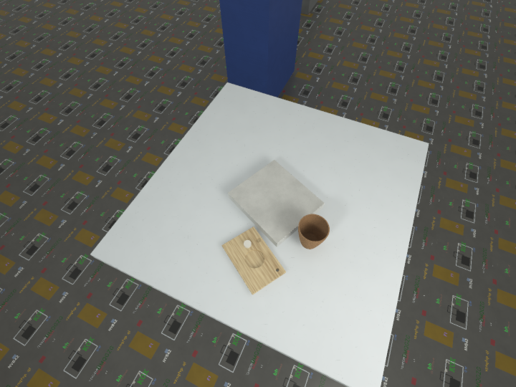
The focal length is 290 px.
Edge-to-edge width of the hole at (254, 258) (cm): 5
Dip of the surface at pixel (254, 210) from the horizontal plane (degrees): 0
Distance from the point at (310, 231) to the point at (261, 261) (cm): 16
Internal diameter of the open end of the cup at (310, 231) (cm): 7
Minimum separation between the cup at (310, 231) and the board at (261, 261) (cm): 8
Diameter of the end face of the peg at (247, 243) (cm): 2
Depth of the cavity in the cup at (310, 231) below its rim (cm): 8
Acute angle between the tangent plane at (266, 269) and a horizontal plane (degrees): 0
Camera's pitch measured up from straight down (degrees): 32
